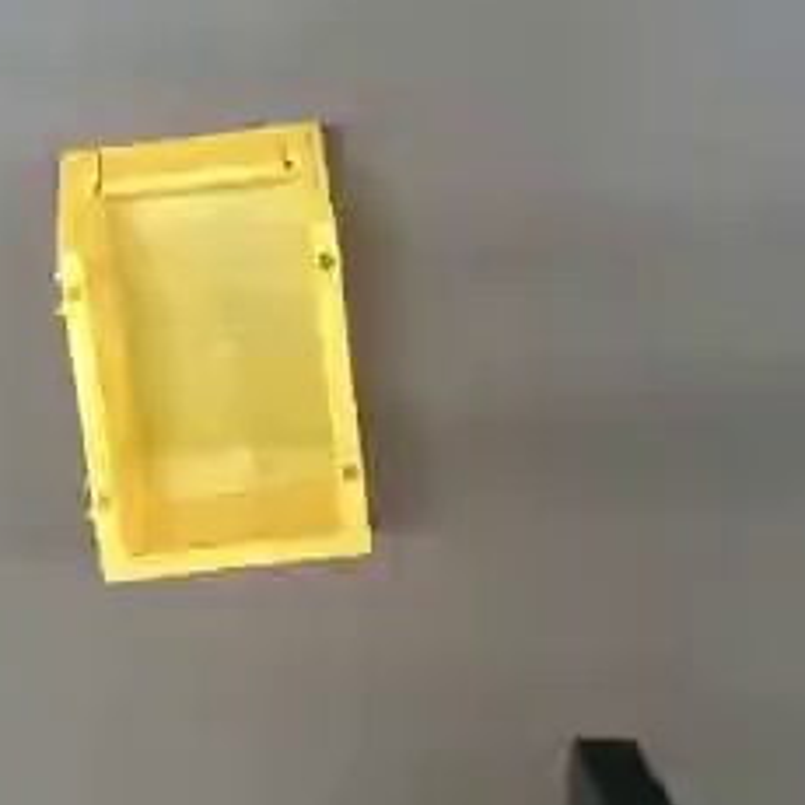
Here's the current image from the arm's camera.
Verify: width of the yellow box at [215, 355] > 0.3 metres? no
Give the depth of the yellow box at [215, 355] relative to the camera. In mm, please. The depth is 632 millimetres.
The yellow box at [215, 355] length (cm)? I'd say 18.6 centimetres.
